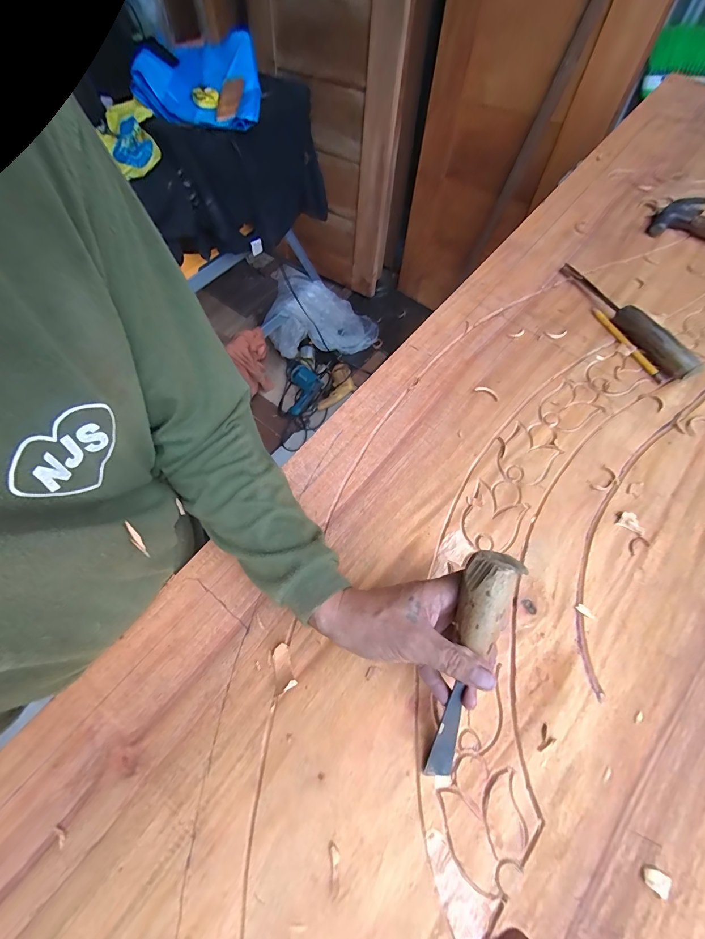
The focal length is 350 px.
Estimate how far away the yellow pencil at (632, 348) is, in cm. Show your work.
Edge pixels: (593, 308), (663, 383)
Actual size across the line of sight ≈ 14.6 cm
Size in pixels = √((663 − 593)² + (383 − 308)²) = 103 px
Depth = focal length × actual size / size in pixels = 350 × 14.6 / 103 = 49.6 cm
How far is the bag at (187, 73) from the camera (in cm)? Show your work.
Edge pixels: (131, 82), (260, 82)
Actual size across the line of sight ≈ 32.9 cm
Size in pixels = 260 − 131 = 129 px
Depth = focal length × actual size / size in pixels = 350 × 32.9 / 129 = 89.3 cm
